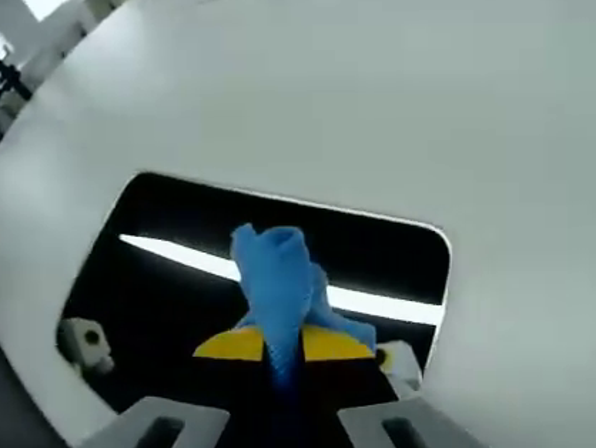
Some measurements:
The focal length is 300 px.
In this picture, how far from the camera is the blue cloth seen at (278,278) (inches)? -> about 4.3 in
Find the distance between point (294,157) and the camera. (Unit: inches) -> about 7.5 in
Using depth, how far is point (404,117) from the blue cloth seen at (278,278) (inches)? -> about 5.5 in
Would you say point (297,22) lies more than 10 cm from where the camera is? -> yes
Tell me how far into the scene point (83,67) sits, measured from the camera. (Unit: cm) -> about 43.5 cm
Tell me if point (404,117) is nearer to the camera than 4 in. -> no
